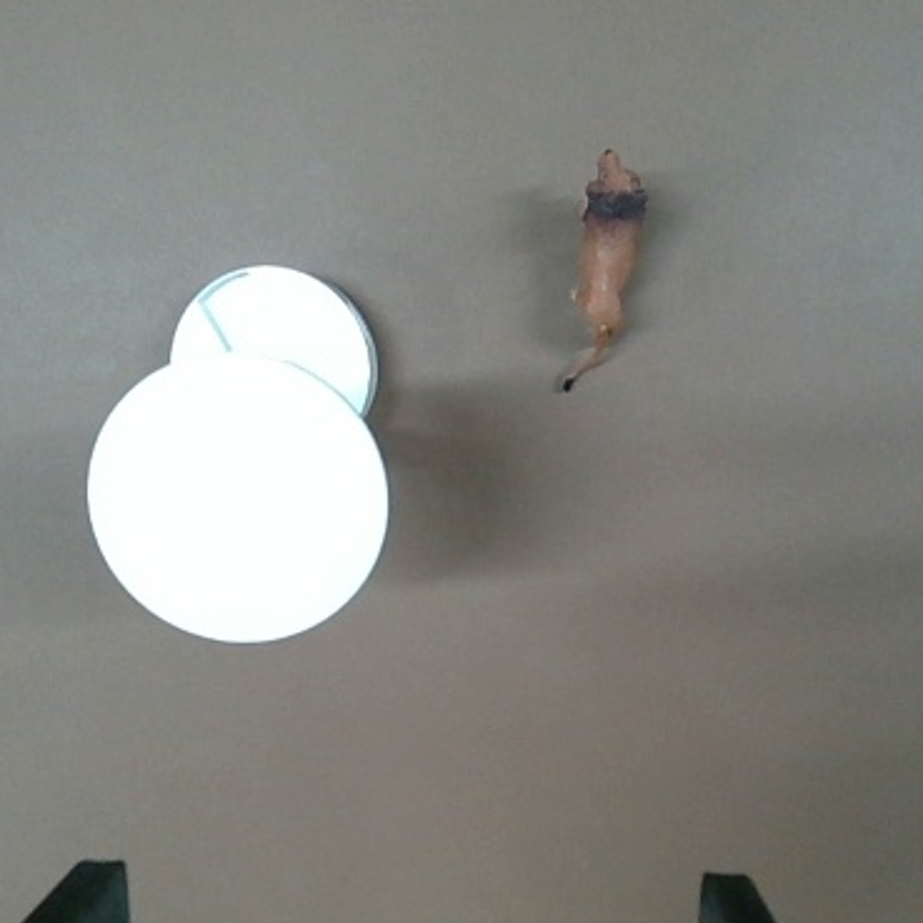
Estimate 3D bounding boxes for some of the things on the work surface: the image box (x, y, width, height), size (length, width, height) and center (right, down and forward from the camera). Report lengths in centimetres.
- brown toy animal: [560, 150, 88, 243]; [12.2, 3.1, 7.7]; [7.9, -10.1, 56.1] cm

